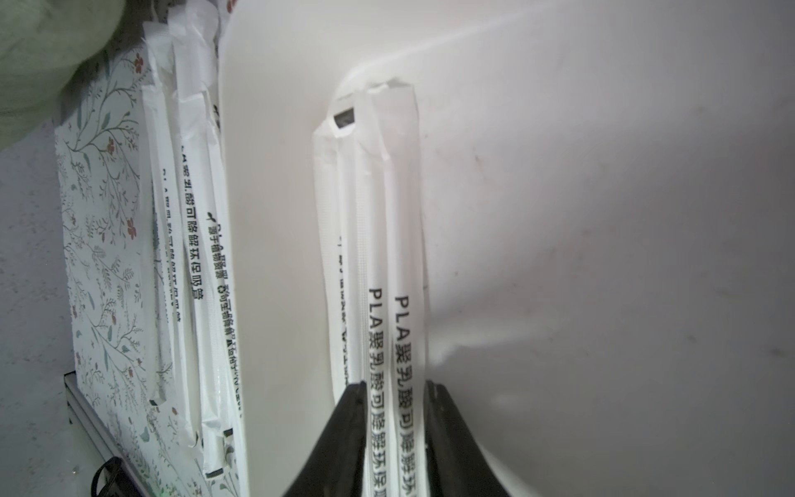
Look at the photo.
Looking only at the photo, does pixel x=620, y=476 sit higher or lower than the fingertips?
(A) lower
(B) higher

A

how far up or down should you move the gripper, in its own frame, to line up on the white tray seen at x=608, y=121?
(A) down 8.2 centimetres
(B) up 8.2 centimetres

B

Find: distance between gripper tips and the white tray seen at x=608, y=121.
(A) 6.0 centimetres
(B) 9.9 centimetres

B

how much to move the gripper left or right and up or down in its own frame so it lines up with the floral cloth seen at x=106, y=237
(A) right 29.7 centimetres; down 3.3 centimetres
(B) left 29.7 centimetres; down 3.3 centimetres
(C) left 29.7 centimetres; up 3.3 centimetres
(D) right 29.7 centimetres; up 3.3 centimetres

B

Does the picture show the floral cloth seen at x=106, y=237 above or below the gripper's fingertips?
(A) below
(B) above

B

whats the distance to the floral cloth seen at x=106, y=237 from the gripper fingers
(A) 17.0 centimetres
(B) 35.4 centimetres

B

